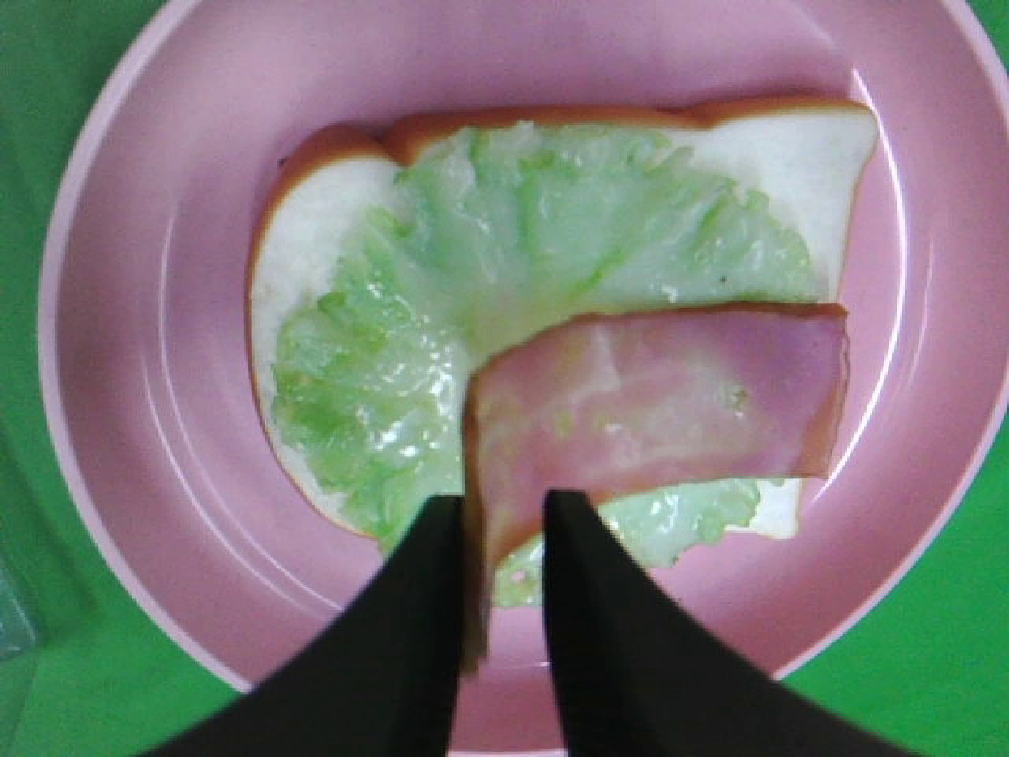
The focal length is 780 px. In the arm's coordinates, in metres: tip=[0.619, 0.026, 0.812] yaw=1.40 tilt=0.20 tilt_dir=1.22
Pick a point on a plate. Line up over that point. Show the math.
Plate: pixel (194, 516)
Where the gripper would land: (453, 405)
Gap right in the image ≈ -0.057 m
Gap up in the image ≈ -0.029 m
Image right, in the arm's axes = (cos(yaw), sin(yaw)) = (cos(1.40), sin(1.40)) = (0.170, 0.985)
Image up, in the arm's axes = (-sin(yaw), cos(yaw)) = (-0.985, 0.170)
Move = gap right × image right + gap up × image up = -0.057 × (0.170, 0.985) + (-0.029) × (-0.985, 0.170) = (0.019, -0.061) m
New position = tip + move = (0.619, 0.026) + (0.019, -0.061) = (0.638, -0.035) m
Length of the move = √(0.019² + (-0.061)²) = 0.064 m
Lined up before moving (within 0.02 m)? 0.064 ≥ 0.02, so no
